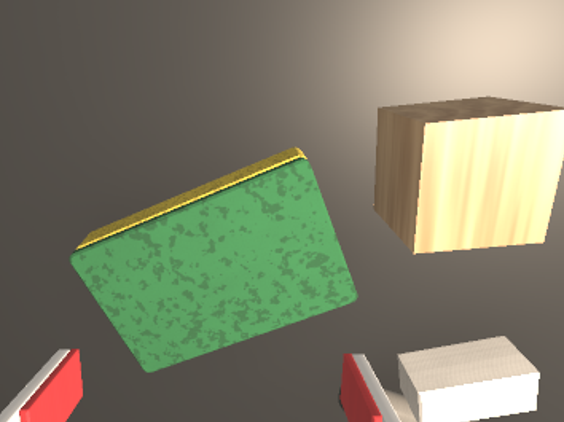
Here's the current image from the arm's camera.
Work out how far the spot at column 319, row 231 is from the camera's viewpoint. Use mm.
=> Approximately 159mm.
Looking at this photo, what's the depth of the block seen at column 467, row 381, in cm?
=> Approximately 19.4cm.
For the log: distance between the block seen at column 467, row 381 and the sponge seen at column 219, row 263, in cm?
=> Approximately 13.4cm.
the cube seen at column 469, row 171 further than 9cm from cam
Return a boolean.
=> True
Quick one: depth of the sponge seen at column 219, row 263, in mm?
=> Approximately 159mm.
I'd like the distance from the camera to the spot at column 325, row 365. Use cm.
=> Approximately 21.6cm.
